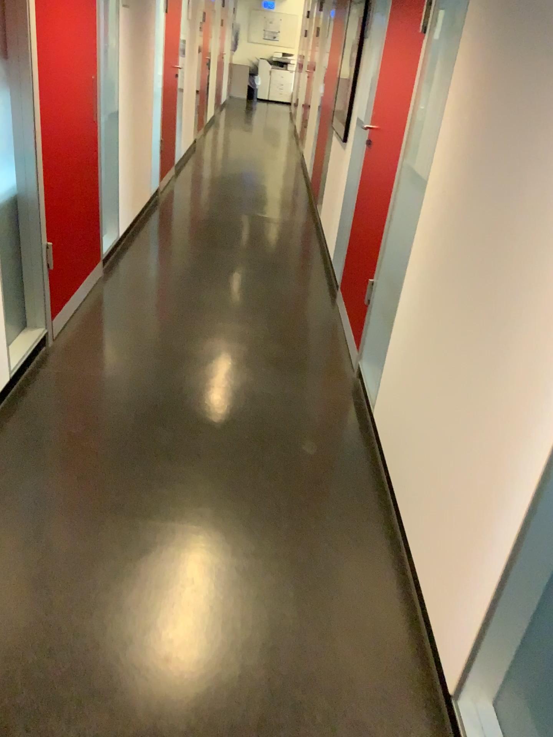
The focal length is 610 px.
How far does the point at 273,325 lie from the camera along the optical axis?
11.4 ft

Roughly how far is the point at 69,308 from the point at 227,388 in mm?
1051

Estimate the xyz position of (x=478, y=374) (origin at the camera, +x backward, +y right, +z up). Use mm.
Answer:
(-1485, 491, -33)

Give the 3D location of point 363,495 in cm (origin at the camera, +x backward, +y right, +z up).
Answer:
(-223, 32, -49)

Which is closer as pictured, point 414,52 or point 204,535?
point 204,535

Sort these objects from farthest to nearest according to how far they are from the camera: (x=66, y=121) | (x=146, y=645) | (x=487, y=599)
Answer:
(x=66, y=121)
(x=146, y=645)
(x=487, y=599)

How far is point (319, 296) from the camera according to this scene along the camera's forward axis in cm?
397

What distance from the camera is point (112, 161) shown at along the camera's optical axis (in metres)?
3.81

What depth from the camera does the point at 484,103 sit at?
1.65m

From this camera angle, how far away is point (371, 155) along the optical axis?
315 cm

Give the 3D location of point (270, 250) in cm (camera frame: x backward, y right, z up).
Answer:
(-473, -4, 85)

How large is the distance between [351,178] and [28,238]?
2.20 meters

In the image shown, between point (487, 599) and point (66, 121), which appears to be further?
point (66, 121)

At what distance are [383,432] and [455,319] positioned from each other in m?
0.78

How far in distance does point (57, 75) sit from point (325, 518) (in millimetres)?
2176

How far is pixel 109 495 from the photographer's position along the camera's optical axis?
2.08m

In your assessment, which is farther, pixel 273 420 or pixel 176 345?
pixel 176 345

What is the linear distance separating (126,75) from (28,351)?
7.48 feet

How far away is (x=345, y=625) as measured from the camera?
5.66 ft

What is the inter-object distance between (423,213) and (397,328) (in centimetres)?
43

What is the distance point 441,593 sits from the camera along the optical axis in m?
1.60

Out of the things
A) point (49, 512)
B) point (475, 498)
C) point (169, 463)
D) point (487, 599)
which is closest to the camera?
point (487, 599)

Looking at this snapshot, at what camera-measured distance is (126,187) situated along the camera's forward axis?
443cm
